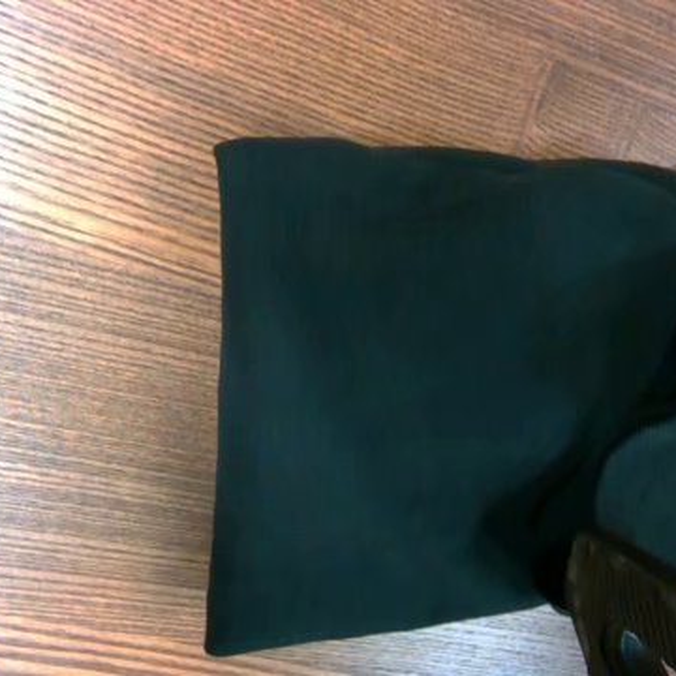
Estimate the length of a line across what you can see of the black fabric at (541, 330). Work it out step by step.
Actual size ≈ 16.3 cm
Edge pixels: (541, 162), (541, 601)
Apparent size = 601 - 162 = 439 px
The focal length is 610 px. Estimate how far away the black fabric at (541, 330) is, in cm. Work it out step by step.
Depth = focal length × actual size / apparent size = 610 × 16.3 / 439 = 22.6 cm
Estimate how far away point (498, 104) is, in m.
0.192
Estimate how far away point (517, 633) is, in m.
0.238
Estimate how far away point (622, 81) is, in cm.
19.9
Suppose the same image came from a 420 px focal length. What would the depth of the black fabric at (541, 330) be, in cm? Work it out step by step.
Depth = focal length × actual size / apparent size = 420 × 16.3 / 439 = 15.6 cm
